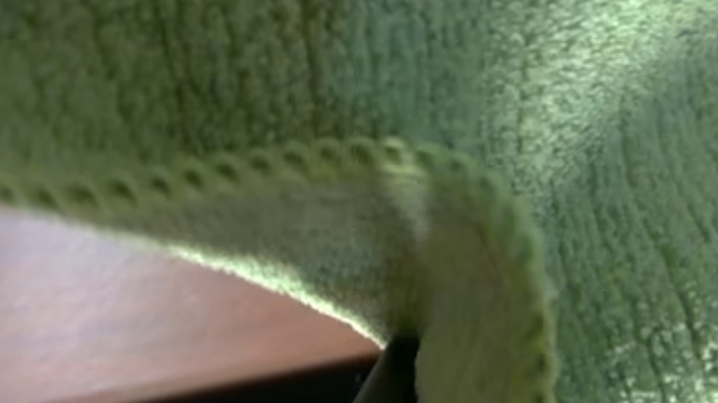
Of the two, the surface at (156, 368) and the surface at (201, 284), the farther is the surface at (156, 368).
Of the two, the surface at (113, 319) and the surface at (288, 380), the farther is the surface at (288, 380).
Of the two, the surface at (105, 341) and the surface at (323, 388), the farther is the surface at (323, 388).
